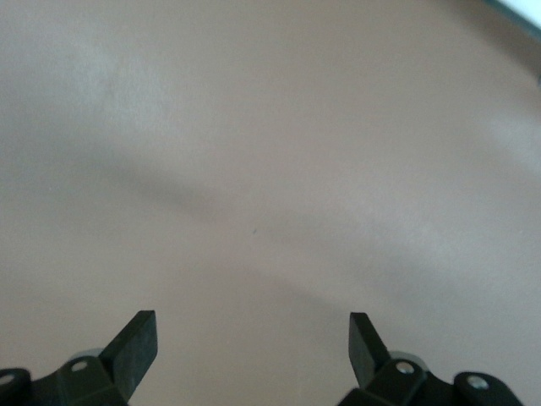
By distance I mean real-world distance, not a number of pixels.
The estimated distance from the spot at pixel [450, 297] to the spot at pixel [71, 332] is 0.406 m.
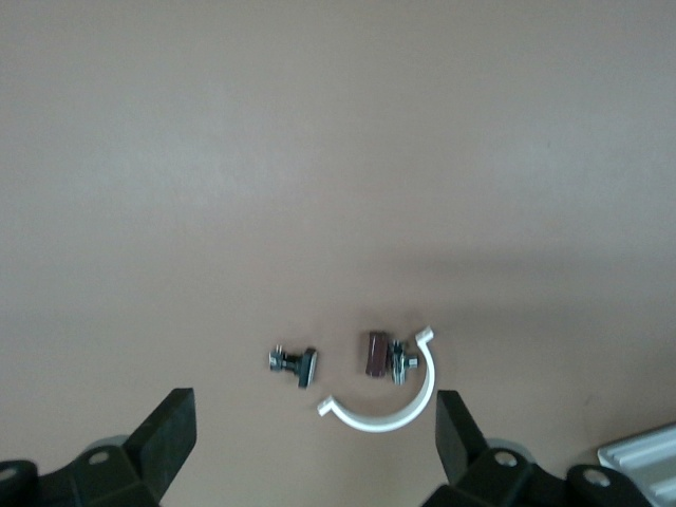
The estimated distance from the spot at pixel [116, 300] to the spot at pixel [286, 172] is 0.302 m.
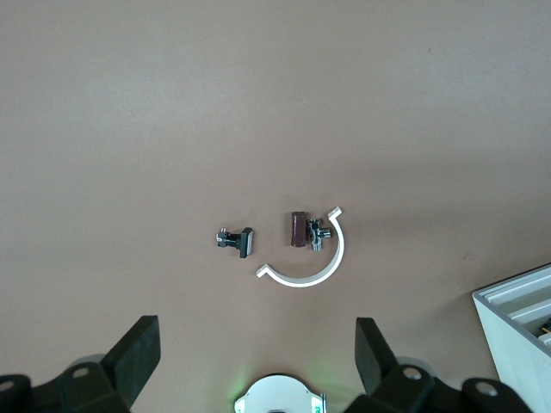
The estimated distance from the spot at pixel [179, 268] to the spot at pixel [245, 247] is 0.147 m.
